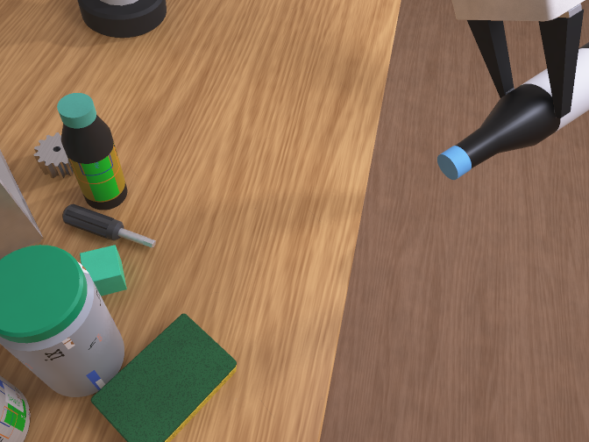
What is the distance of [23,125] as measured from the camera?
576 millimetres

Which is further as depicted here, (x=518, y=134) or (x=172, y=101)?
(x=172, y=101)

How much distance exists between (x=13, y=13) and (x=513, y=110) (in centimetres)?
64.6

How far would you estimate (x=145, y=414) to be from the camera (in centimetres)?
40.2

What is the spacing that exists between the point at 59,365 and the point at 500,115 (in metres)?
0.456

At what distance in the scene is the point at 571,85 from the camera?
48.8 centimetres

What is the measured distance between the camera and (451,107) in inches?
75.13

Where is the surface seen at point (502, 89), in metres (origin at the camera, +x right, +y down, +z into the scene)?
(0.222, -0.140, 0.556)

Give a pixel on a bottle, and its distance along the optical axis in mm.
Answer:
(91, 153), 453 mm

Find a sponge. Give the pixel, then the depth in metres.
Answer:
[166,383], 0.417 metres

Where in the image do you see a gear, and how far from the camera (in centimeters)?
(53, 157), 53.0 centimeters

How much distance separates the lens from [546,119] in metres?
0.511

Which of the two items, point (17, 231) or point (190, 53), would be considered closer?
point (17, 231)

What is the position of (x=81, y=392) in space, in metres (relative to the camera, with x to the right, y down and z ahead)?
(-0.176, 0.141, 0.410)

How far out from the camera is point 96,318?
35.4 centimetres

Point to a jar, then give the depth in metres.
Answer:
[52,319], 0.311 metres

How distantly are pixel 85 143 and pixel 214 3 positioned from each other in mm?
383

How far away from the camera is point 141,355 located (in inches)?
16.81

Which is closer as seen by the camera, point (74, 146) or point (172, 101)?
point (74, 146)

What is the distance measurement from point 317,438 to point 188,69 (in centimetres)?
46.7

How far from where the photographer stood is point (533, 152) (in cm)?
182.7
